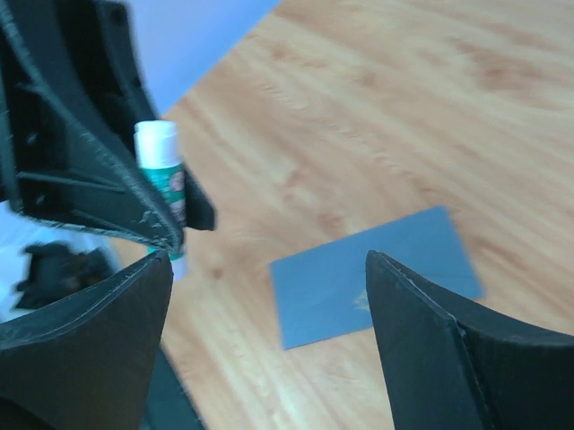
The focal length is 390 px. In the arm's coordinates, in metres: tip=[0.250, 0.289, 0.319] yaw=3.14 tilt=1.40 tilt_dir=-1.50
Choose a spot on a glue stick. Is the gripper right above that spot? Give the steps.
Glue stick: at (162, 170)
Spot straight below the gripper: (386, 363)
Offset right in the image ≈ -0.036 m
Offset up in the image ≈ 0.041 m
Image right, in the arm's axes = (cos(yaw), sin(yaw)) = (cos(3.14), sin(3.14)) = (-1.000, 0.002)
Image up, in the arm's axes = (-sin(yaw), cos(yaw)) = (-0.002, -1.000)
Move = offset right · image right + offset up · image up = -0.036 · (-1.000, 0.002) + 0.041 · (-0.002, -1.000) = (0.036, -0.041) m
Target = tip + move = (0.250, 0.289) + (0.036, -0.041) = (0.286, 0.248) m
Length of the move = √(0.036² + (-0.041)²) = 0.055 m
Lined up (within 0.02 m)? 0.055 ≥ 0.02, so no
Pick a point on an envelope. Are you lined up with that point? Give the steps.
Envelope: at (325, 292)
Spot straight below the gripper: (386, 363)
Offset right in the image ≈ -0.058 m
Offset up in the image ≈ 0.082 m
Image right, in the arm's axes = (cos(yaw), sin(yaw)) = (cos(3.14), sin(3.14)) = (-1.000, 0.002)
Image up, in the arm's axes = (-sin(yaw), cos(yaw)) = (-0.002, -1.000)
Move = offset right · image right + offset up · image up = -0.058 · (-1.000, 0.002) + 0.082 · (-0.002, -1.000) = (0.058, -0.082) m
Target = tip + move = (0.250, 0.289) + (0.058, -0.082) = (0.308, 0.207) m
Length of the move = √(0.058² + (-0.082)²) = 0.100 m
Lined up (within 0.02 m)? 0.100 ≥ 0.02, so no
